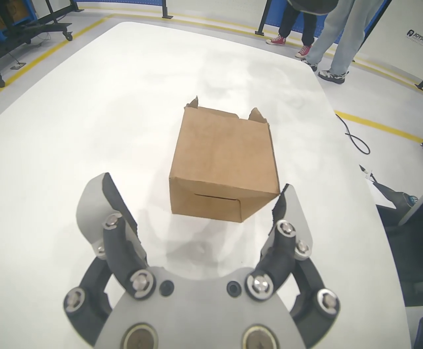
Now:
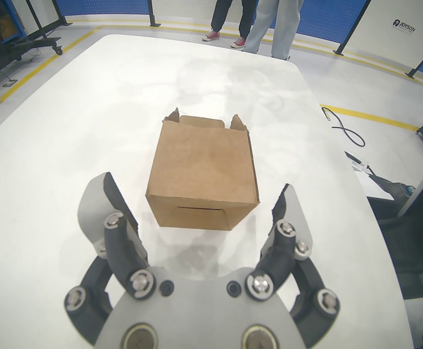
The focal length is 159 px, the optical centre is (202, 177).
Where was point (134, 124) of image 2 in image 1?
[151, 112]
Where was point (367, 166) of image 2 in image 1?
[371, 174]
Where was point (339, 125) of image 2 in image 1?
[346, 131]
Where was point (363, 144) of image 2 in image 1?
[367, 152]
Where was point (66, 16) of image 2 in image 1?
[78, 2]
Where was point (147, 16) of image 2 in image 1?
[160, 7]
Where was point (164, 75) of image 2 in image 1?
[182, 65]
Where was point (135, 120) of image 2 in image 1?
[153, 108]
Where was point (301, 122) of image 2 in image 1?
[317, 123]
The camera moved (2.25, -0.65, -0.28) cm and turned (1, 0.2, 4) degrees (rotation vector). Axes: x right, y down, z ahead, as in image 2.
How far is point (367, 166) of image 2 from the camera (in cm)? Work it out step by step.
In image 1: (371, 174)
Lens distortion: too large to triangulate
Estimated depth ≈ 101.8 cm
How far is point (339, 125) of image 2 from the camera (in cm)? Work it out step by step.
In image 1: (346, 131)
Lens distortion: too large to triangulate
Estimated depth ≈ 129.0 cm
